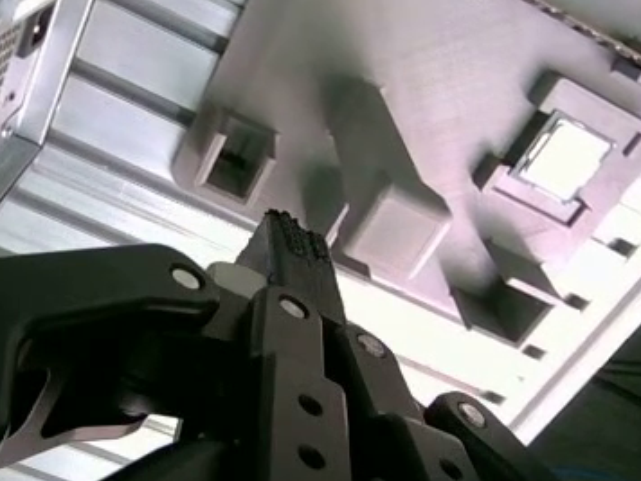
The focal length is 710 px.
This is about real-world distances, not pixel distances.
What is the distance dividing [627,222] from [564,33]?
117 millimetres

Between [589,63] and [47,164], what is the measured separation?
276 millimetres

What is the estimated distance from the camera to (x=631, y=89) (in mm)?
370

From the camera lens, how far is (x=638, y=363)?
1.517 metres

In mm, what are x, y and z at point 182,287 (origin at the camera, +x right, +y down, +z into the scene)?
(-22, 8, 114)

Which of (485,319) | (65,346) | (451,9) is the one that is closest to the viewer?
(65,346)

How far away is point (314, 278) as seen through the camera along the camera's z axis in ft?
0.487

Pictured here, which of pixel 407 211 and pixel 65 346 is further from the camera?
pixel 407 211

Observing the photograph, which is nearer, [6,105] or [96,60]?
[6,105]

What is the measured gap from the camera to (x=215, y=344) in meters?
0.112

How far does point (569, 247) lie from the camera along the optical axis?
411mm

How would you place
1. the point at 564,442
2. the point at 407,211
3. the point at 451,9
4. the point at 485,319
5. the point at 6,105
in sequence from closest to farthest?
the point at 407,211
the point at 6,105
the point at 451,9
the point at 485,319
the point at 564,442

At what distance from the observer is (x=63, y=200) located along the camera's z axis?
38.1 cm

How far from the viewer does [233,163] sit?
14.09 inches

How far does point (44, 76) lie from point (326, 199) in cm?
15.3

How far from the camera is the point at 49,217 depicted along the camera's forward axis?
38.5 centimetres

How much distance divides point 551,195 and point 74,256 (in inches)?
12.46

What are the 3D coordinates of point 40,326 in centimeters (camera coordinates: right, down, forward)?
(-3.6, 1.1, 8.7)

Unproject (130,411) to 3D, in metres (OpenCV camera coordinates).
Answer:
(-0.030, 0.027, 0.109)

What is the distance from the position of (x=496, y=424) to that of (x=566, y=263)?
31.3cm

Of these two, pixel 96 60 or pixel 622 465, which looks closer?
pixel 96 60

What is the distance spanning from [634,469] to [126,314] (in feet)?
5.918

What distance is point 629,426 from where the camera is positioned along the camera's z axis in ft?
5.249
